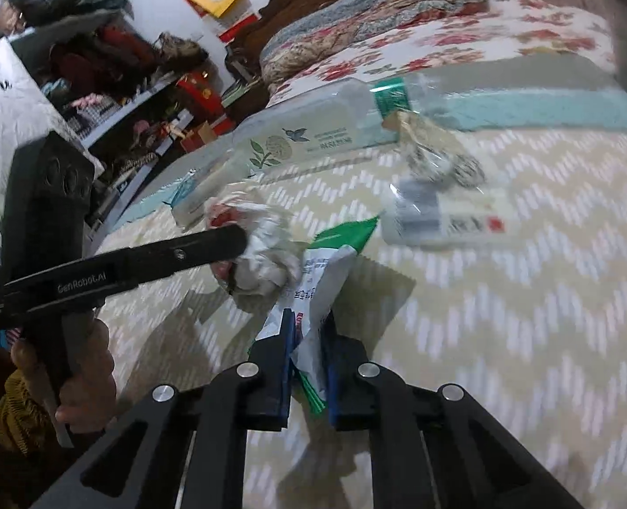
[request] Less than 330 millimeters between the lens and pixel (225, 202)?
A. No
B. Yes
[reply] B
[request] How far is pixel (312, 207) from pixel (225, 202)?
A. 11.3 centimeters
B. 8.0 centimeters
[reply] B
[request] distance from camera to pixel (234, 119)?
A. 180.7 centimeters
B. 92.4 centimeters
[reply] A
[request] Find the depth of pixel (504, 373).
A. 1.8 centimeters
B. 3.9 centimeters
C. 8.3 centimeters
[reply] C
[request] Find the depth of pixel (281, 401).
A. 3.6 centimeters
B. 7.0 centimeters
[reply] B
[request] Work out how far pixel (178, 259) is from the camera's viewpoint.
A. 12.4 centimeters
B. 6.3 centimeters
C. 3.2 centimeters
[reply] A
